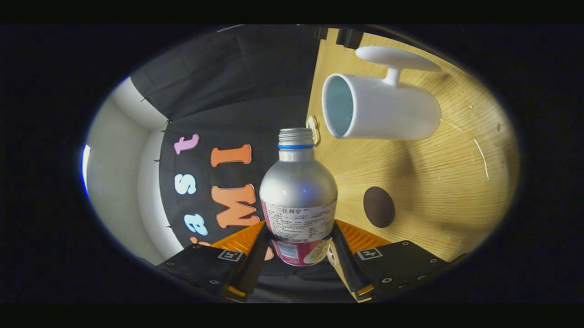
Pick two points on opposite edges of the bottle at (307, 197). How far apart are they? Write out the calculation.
Real size: about 5.7 cm
Edges: (259, 197), (336, 197)
Size in pixels = 336 - 259 = 77 px
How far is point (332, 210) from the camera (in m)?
0.110
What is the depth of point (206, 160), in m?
0.736
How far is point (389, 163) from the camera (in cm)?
15.3
